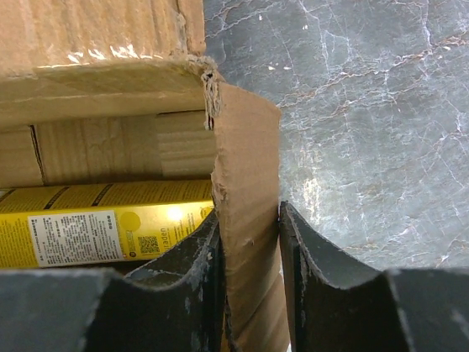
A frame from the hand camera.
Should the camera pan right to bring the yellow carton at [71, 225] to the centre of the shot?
No.
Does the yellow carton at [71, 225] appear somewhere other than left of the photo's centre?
No.
